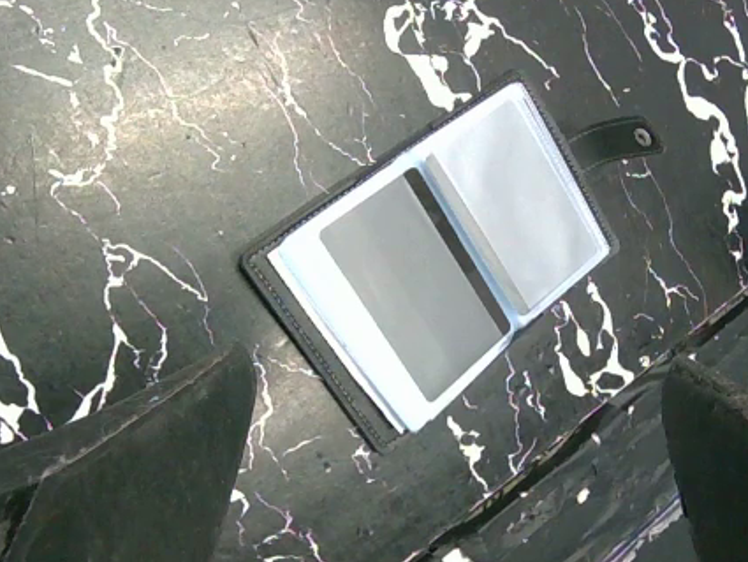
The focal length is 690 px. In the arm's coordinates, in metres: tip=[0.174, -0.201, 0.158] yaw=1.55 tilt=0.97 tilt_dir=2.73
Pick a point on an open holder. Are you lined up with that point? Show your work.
Open holder: at (440, 256)
Going straight down, the gripper lands at: (285, 325)
Error right in the image ≈ 0.064 m
Error up in the image ≈ 0.028 m
Image right, in the arm's axes = (cos(yaw), sin(yaw)) = (cos(1.55), sin(1.55)) = (0.021, 1.000)
Image up, in the arm's axes = (-sin(yaw), cos(yaw)) = (-1.000, 0.021)
Move = error right × image right + error up × image up = 0.064 × (0.021, 1.000) + 0.028 × (-1.000, 0.021) = (-0.027, 0.065) m
Goal = tip + move = (0.174, -0.201) + (-0.027, 0.065) = (0.147, -0.136) m
Length of the move = √((-0.027)² + 0.065²) = 0.070 m
Lined up (within 0.02 m)? 0.070 ≥ 0.02, so no
